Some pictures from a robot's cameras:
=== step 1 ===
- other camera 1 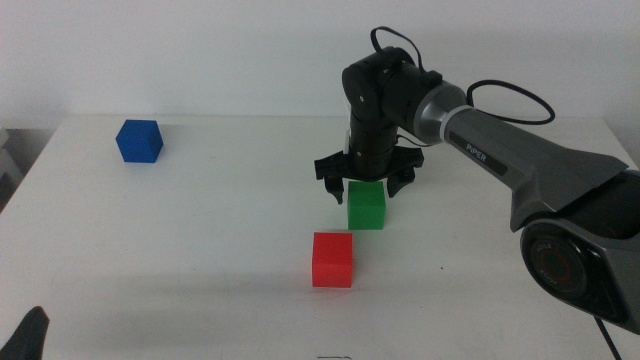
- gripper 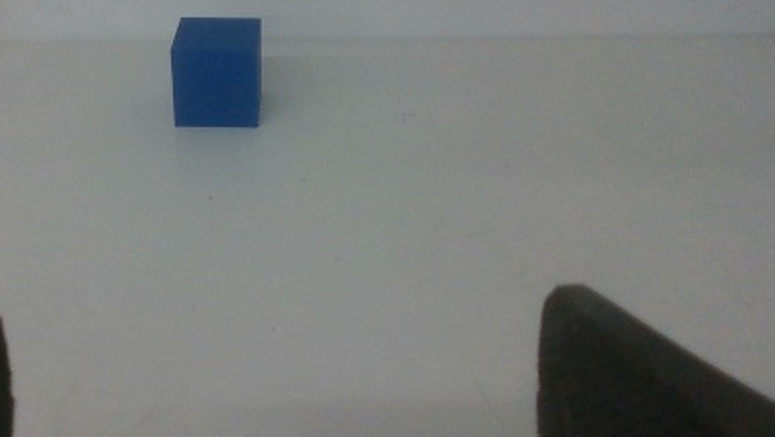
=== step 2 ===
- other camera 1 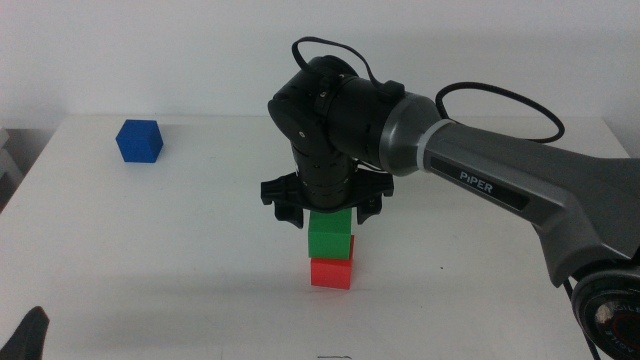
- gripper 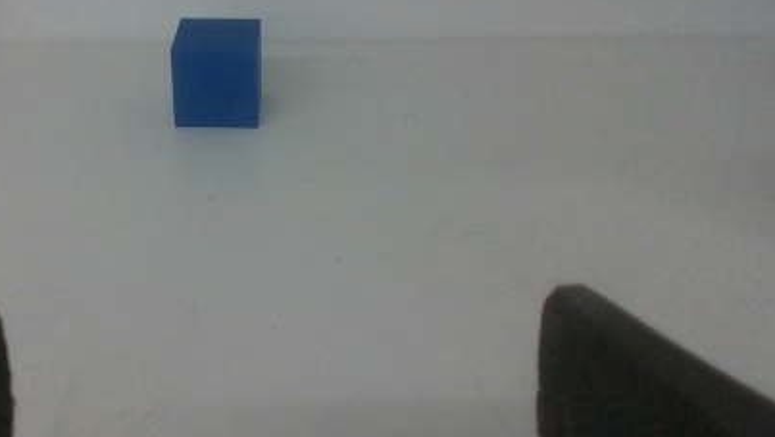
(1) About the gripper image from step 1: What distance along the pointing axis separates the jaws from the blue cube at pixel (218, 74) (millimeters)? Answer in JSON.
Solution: {"value_mm": 390}
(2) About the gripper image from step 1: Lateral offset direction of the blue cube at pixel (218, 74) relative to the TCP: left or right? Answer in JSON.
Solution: {"value": "left"}
